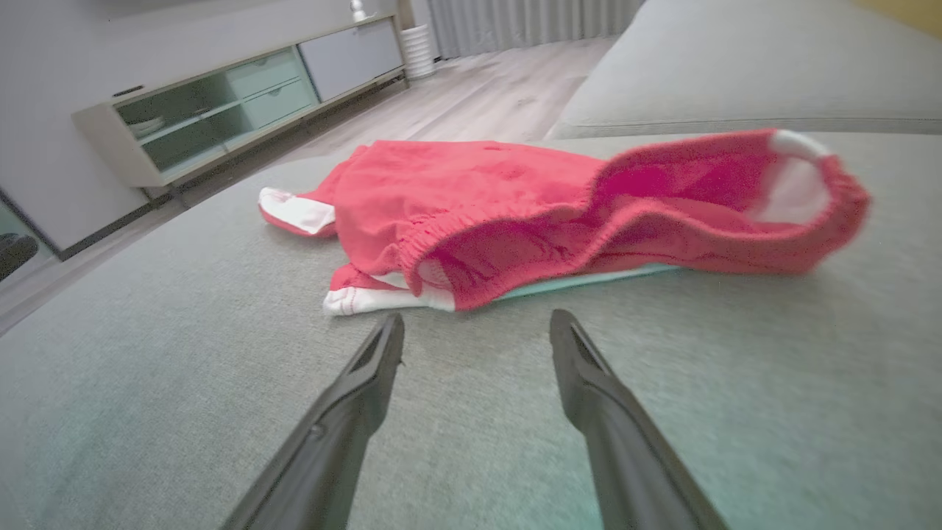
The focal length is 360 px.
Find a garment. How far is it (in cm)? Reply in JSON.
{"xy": [466, 219], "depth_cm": 16.1}
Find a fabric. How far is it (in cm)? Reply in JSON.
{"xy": [717, 65], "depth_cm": 49.1}
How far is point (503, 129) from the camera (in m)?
1.59
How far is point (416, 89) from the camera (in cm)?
271.0
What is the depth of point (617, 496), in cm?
6.4
